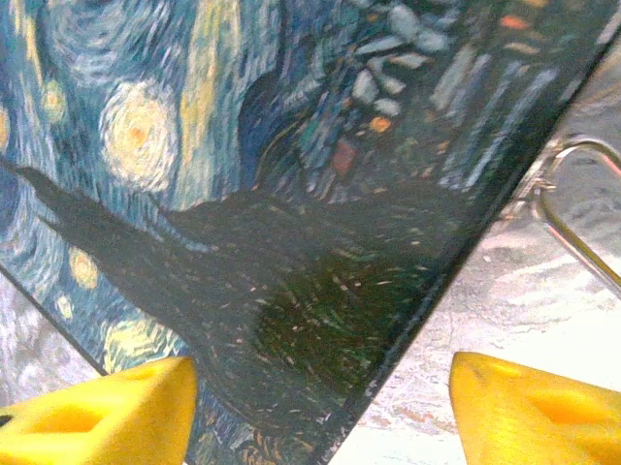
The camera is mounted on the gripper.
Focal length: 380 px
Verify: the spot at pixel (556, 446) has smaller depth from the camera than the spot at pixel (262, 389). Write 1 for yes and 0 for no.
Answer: 1
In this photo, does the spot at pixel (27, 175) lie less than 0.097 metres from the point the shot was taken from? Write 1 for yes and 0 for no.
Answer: 0
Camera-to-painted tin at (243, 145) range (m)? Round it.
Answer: 0.09 metres.
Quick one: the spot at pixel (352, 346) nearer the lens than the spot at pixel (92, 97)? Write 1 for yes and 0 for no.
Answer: 1
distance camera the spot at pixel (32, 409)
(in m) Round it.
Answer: 0.07 metres.
